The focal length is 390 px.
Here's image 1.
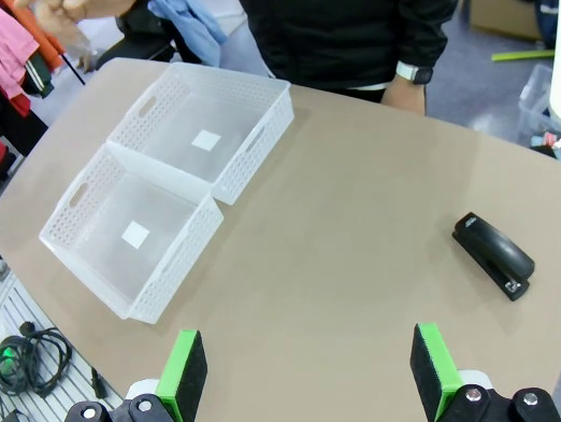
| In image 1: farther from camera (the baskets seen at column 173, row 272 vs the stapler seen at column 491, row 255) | baskets |
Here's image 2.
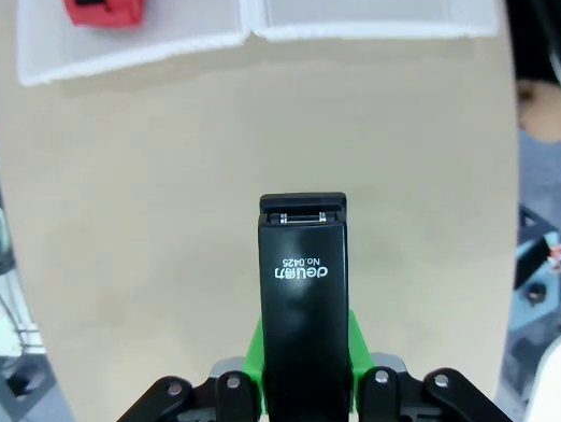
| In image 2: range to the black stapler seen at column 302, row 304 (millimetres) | 110 |
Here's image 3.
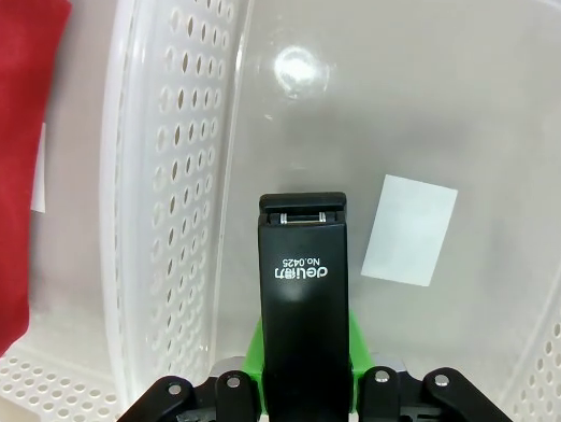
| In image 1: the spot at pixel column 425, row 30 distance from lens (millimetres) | 558 |
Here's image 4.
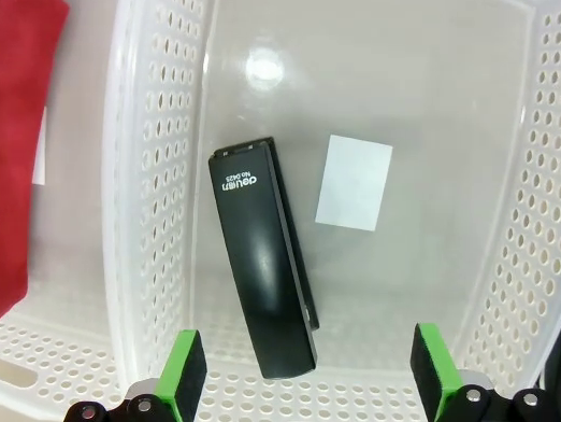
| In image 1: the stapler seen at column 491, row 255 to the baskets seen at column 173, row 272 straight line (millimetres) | 414 |
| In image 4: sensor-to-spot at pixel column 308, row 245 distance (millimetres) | 227 |
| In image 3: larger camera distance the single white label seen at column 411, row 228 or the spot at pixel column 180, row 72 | single white label seen at column 411, row 228 |
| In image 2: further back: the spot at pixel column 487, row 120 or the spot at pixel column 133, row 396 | spot at pixel column 133, row 396 |
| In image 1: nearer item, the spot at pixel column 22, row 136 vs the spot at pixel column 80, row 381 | spot at pixel column 80, row 381 |
